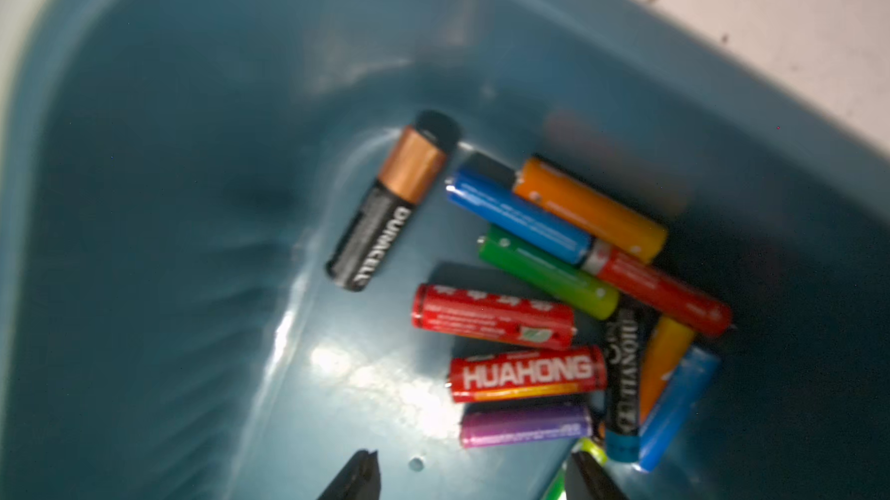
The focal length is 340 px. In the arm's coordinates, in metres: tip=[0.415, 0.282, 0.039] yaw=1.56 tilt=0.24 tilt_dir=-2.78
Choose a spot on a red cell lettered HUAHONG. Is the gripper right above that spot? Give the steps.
Red cell lettered HUAHONG: at (525, 373)
Going straight down, the gripper lands at: (469, 428)
Gap right in the picture: about 0.018 m
Gap up in the picture: about 0.022 m
Picture right, in the arm's axes = (cos(yaw), sin(yaw)) = (cos(1.56), sin(1.56)) = (0.011, 1.000)
Picture up, in the arm's axes = (-sin(yaw), cos(yaw)) = (-1.000, 0.011)
Move = gap right * picture right + gap up * picture up = 0.018 * (0.011, 1.000) + 0.022 * (-1.000, 0.011) = (-0.022, 0.018) m
Target = tip + move = (0.415, 0.282) + (-0.022, 0.018) = (0.393, 0.300) m
Length of the move = sqrt((-0.022)^2 + 0.018^2) = 0.028 m
Lined up (within 0.02 m)? 0.028 >= 0.02, so no
